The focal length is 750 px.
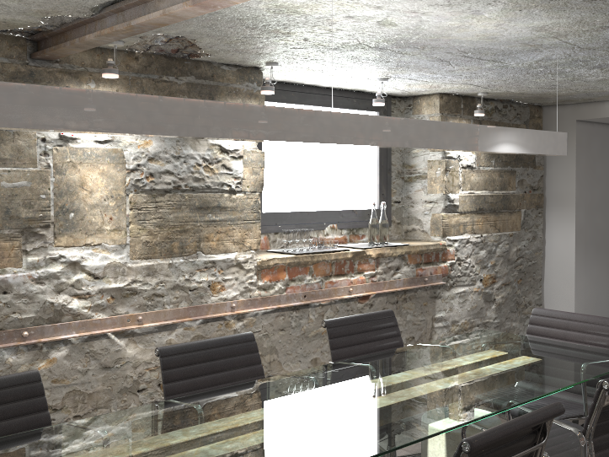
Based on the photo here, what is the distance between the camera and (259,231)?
4.30 meters

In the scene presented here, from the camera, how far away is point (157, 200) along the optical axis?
3864 mm

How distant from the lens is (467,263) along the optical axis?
18.2 ft

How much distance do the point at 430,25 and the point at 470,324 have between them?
3056 mm

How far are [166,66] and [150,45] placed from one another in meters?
0.21

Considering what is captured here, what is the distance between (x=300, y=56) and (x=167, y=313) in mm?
1488

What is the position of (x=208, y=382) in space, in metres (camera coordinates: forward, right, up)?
(3.13, -0.39, -0.63)

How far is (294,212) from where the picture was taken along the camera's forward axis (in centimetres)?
492

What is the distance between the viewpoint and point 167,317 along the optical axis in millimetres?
3895

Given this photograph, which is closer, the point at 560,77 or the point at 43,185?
the point at 43,185

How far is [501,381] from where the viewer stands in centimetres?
293

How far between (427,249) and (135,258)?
222 cm

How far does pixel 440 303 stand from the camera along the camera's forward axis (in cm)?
536

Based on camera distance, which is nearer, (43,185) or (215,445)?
(215,445)

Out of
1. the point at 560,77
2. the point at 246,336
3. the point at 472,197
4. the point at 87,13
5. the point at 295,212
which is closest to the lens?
the point at 87,13

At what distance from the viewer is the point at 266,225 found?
478 cm

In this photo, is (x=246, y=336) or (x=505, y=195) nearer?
(x=246, y=336)

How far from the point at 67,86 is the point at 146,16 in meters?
1.07

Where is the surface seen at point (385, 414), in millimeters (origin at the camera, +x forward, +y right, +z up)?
(2536, 275, -629)

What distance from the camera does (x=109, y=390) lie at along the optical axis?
3.74m

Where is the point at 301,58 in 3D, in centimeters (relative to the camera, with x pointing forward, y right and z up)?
(391, -2, 89)

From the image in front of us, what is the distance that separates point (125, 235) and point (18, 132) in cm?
70

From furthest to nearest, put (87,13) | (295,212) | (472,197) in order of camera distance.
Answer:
(472,197) → (295,212) → (87,13)
